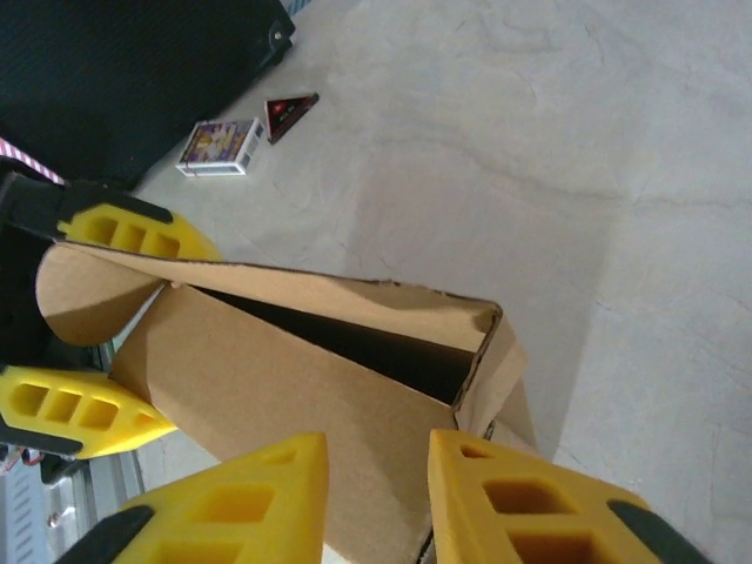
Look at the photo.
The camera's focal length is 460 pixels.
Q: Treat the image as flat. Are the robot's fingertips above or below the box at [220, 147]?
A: below
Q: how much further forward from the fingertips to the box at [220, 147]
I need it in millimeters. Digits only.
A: 414
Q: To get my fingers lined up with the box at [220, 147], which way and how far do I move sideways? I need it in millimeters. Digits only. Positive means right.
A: -157
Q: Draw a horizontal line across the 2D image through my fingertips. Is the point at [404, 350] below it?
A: no
